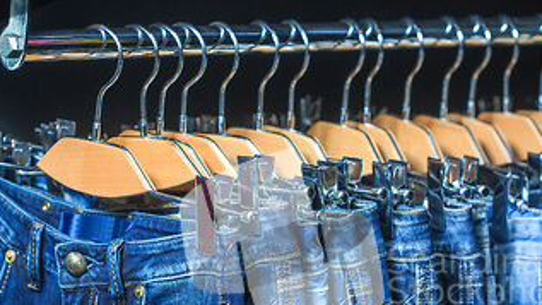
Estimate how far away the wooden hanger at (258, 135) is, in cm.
188.2
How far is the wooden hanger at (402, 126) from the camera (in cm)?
201.5
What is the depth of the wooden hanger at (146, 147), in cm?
178.6
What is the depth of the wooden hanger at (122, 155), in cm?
176.3
